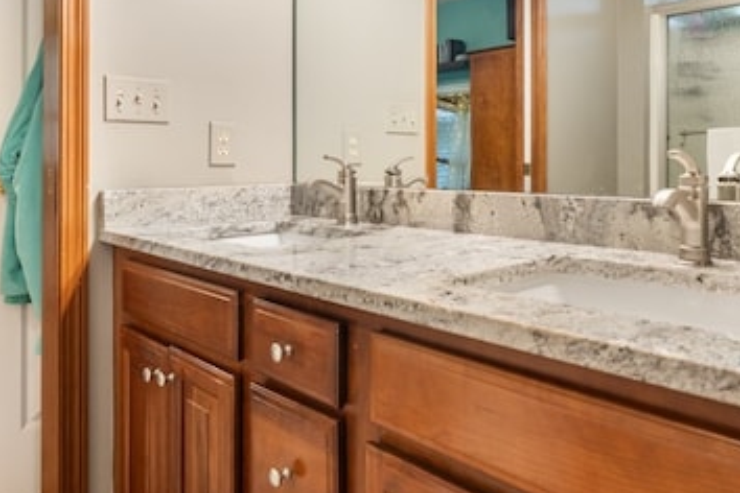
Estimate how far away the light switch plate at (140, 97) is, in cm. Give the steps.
Opposite edges: (102, 100), (170, 100)
Actual size ≈ 16.9 cm
Apparent size = 170 - 102 = 68 px
Focal length ≈ 670 px
Distance from the camera = focal length * actual size / apparent size = 670 * 16.9 / 68 = 166.5 cm
